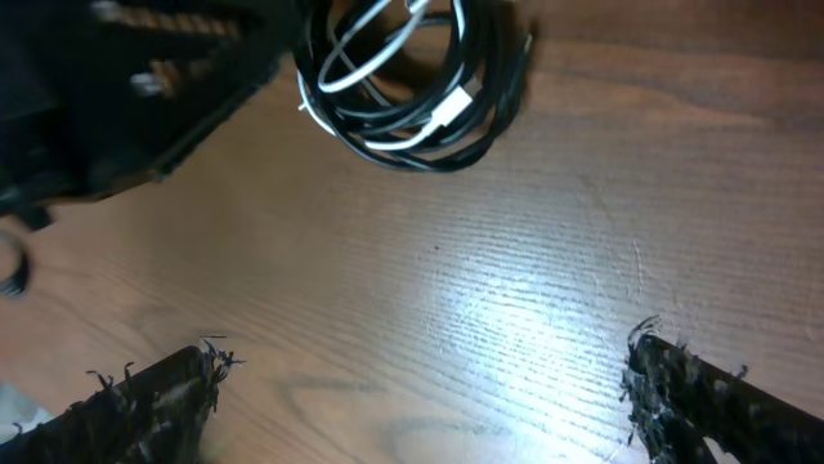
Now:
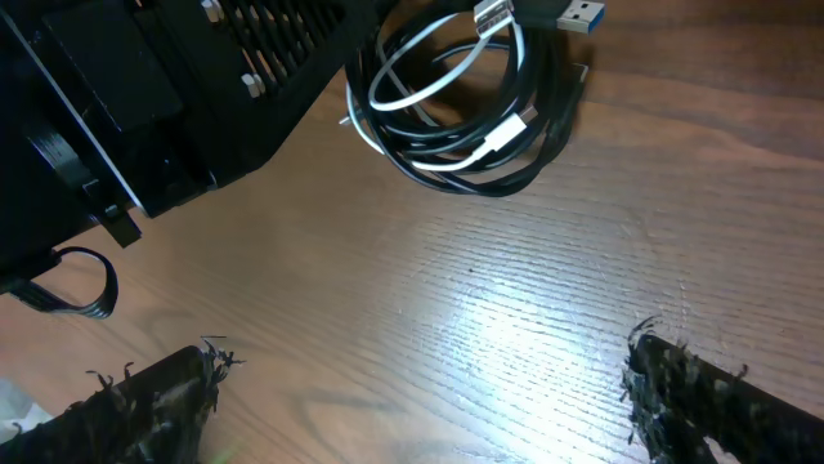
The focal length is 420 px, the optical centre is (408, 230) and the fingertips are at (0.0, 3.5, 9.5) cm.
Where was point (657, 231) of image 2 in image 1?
[610, 198]
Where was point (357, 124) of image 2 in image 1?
[310, 108]
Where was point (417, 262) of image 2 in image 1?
[385, 243]
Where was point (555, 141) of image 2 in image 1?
[504, 113]
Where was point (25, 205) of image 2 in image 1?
out of view
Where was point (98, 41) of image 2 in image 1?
out of view
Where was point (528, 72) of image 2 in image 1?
[469, 45]
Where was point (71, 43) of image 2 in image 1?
out of view
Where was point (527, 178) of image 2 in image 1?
[479, 152]
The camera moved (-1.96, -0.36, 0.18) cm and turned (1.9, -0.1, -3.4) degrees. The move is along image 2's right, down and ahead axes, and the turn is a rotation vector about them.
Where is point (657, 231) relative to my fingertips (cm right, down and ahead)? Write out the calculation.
Same point in image 1: (610, 198)
Lens distortion: small
Without the rotation = (610, 198) rotated by (-1.9, 0.1, 3.4) degrees = (612, 224)
Disparity in x = 612 - 657 = -45 px
Pixels from centre = 612 - 408 = 204 px
Depth = (focal length * move right - pixels from centre * move ahead) / disparity = (420 * (-1.96) - 204 * 0.18) / (-45) = (-823.2 - 36.72) / (-45) = -859.92 / (-45) = 19.1 cm
Right of the camera = (x - centre x) * depth / focal length = (657 - 408) * 19.1 / 420 = 11.3 cm
Down from the camera = (y - centre y) * depth / focal length = (231 - 230) * 19.1 / 420 = 0.0 cm
From the fingertips = (right, down, depth) - fingertips = (11.3, 0.0, 19.1) - (0.0, 3.5, 9.5) = (11.3, -3.5, 9.6) cm
Is that point where the fingertips would close? no
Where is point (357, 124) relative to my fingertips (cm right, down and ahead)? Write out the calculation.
Same point in image 1: (310, 108)
Lens distortion: small
Without the rotation = (310, 108) rotated by (-1.9, 0.1, 3.4) degrees = (319, 118)
Disparity in x = 319 - 357 = -38 px
Pixels from centre = 319 - 408 = -89 px
Depth = (focal length * move right - pixels from centre * move ahead) / disparity = (420 * (-1.96) - (-89) * 0.18) / (-38) = (-823.2 - (-16.02)) / (-38) = -807.18 / (-38) = 21.2 cm
Right of the camera = (x - centre x) * depth / focal length = (357 - 408) * 21.2 / 420 = -2.6 cm
Down from the camera = (y - centre y) * depth / focal length = (124 - 230) * 21.2 / 420 = -5.4 cm
From the fingertips = (right, down, depth) - fingertips = (-2.6, -5.4, 21.2) - (0.0, 3.5, 9.5) = (-2.6, -8.9, 11.7) cm
Is that point where the fingertips would close? no
